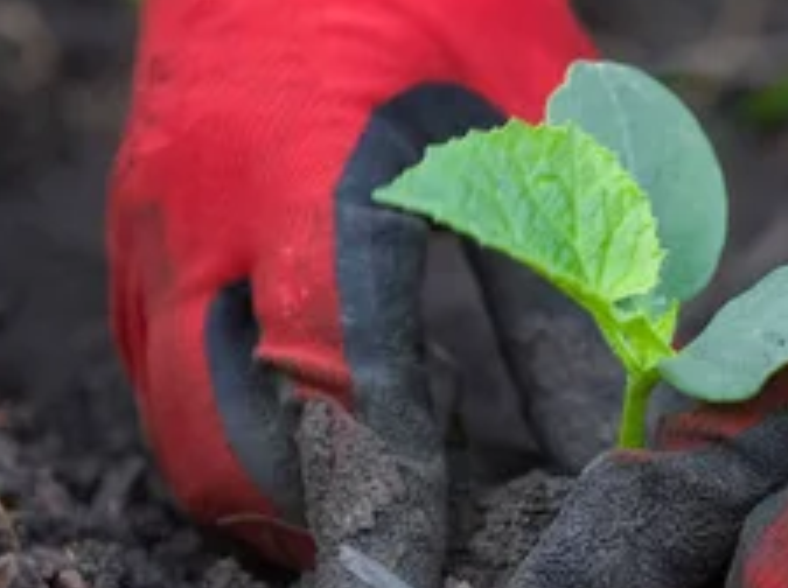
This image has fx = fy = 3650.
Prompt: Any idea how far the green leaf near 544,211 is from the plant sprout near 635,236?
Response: 1.5 cm

